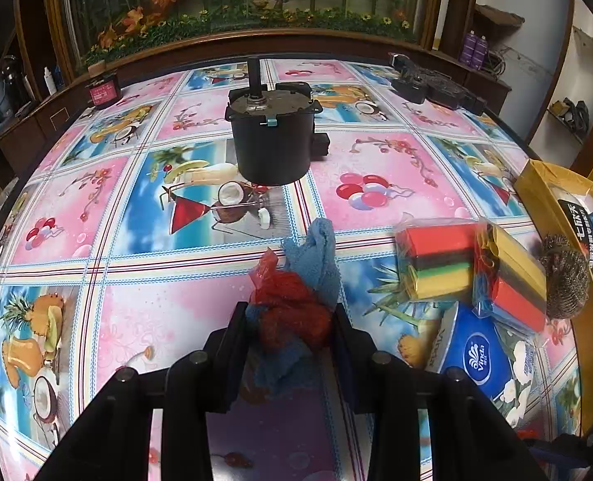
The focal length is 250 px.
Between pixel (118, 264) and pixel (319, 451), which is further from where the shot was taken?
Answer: pixel (118, 264)
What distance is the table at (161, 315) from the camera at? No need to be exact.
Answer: approximately 5 inches
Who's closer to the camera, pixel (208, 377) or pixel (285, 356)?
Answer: pixel (208, 377)
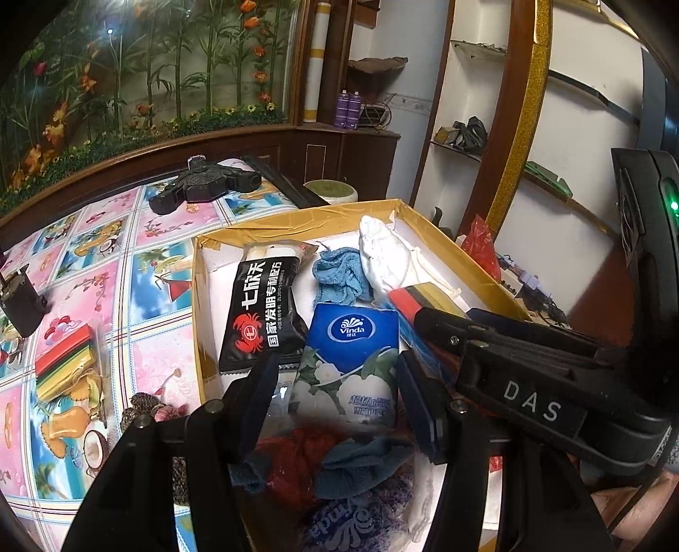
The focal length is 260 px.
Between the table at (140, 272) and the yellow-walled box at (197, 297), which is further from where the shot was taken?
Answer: the table
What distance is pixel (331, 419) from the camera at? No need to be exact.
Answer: approximately 4 inches
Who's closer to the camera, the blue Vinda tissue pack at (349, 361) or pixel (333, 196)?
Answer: the blue Vinda tissue pack at (349, 361)
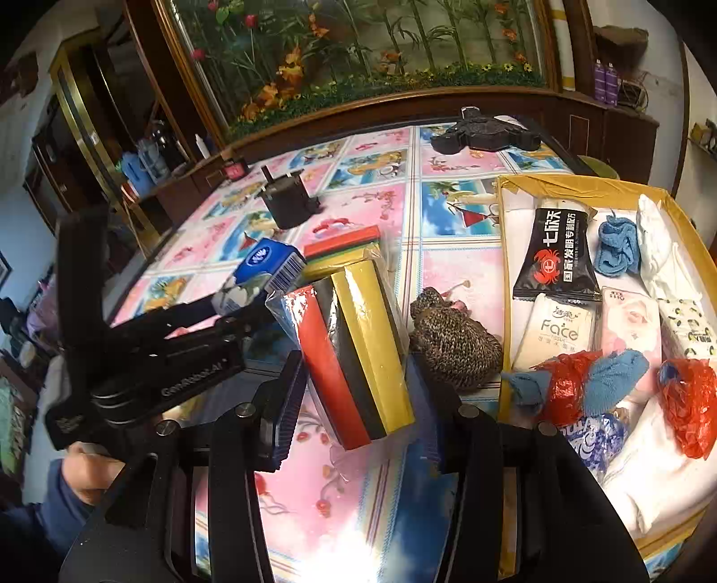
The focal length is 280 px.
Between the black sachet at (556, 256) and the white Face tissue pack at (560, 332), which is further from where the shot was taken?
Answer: the black sachet
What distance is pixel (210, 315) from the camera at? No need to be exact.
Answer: approximately 8 inches
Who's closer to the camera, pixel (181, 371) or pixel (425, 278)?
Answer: pixel (181, 371)
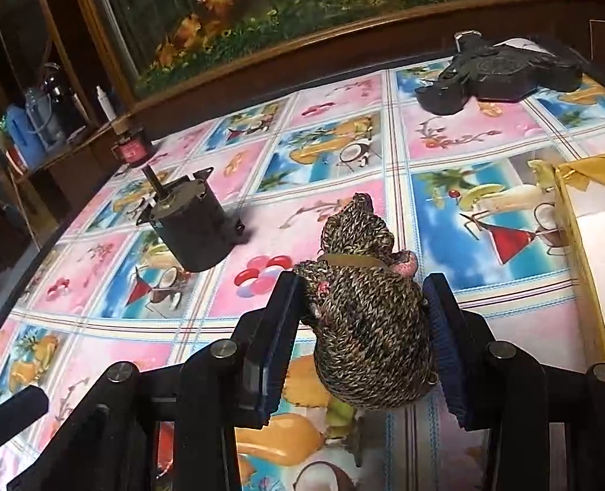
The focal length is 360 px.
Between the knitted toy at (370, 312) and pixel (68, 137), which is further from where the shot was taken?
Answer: pixel (68, 137)
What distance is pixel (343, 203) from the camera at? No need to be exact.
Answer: approximately 11 inches
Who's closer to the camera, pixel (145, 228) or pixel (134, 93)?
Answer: pixel (145, 228)
